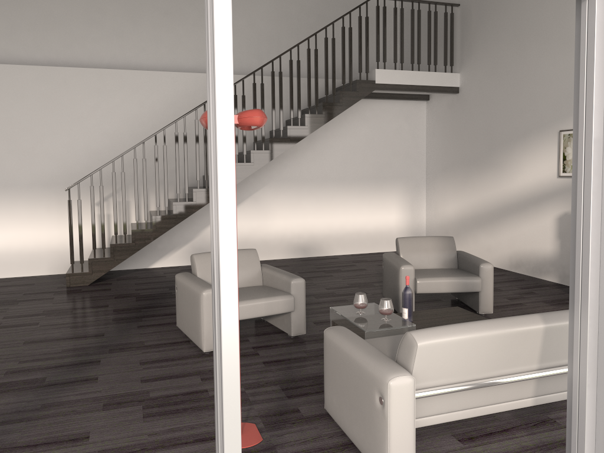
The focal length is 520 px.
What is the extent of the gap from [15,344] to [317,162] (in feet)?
17.9

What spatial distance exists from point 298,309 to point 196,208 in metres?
3.18

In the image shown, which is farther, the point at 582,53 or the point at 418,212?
the point at 418,212

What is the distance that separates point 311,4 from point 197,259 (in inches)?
257

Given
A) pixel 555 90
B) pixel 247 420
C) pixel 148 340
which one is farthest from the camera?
pixel 555 90

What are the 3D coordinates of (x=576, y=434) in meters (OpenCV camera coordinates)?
(1.18, 0.98, 2.25)

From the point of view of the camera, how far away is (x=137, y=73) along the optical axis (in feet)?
25.7

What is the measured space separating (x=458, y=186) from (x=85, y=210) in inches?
230

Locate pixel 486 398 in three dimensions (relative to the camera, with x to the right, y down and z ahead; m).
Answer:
(0.95, 0.98, 2.67)

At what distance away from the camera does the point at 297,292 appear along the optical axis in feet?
14.9

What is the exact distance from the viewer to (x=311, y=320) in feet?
16.8

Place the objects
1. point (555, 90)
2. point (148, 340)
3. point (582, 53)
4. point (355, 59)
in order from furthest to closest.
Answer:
point (355, 59), point (555, 90), point (148, 340), point (582, 53)

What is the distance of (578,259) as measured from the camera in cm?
221

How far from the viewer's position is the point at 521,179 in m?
7.20

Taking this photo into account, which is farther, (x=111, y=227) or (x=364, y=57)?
(x=364, y=57)

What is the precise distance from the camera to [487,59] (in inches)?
306

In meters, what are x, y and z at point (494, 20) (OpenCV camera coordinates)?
(2.80, -2.70, 7.60)

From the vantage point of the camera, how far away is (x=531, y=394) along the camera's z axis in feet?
9.10

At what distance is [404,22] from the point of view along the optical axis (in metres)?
10.0

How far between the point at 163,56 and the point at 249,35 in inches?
61.7

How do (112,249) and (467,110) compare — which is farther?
(467,110)

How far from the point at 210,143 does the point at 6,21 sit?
8222mm

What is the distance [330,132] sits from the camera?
8.86 metres
